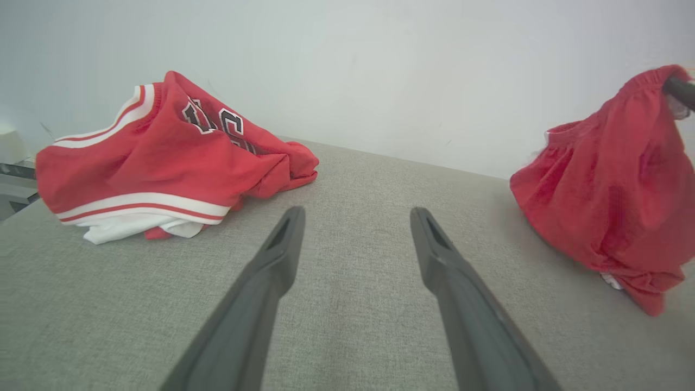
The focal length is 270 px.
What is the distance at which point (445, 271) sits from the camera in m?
0.078

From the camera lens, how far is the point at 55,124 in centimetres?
66.3

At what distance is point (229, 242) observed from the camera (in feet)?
0.799

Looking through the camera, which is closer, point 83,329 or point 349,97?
point 83,329

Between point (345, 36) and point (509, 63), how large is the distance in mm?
366

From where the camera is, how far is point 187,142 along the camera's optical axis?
21.9 centimetres

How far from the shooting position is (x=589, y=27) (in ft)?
1.718

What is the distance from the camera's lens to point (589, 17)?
514 millimetres

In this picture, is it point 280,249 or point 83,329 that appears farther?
point 83,329

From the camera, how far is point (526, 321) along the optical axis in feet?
0.752

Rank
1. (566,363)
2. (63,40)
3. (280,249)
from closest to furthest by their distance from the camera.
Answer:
1. (280,249)
2. (566,363)
3. (63,40)

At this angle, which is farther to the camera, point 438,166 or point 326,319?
point 438,166

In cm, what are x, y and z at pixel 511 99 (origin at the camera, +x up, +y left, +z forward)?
(25.3, -38.8, 60.6)

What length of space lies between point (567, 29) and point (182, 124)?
750 mm

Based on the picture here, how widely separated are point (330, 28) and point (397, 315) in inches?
22.53

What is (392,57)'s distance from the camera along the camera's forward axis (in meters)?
0.568

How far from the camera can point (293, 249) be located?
0.297 feet

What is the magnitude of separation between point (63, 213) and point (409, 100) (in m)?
0.614

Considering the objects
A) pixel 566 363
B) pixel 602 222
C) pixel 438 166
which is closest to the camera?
pixel 566 363

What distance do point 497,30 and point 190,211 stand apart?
2.184 feet

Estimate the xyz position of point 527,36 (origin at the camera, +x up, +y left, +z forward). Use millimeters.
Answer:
(364, -387, 539)

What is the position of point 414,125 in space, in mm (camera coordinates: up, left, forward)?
(200, -166, 644)

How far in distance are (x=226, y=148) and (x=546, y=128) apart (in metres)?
0.740
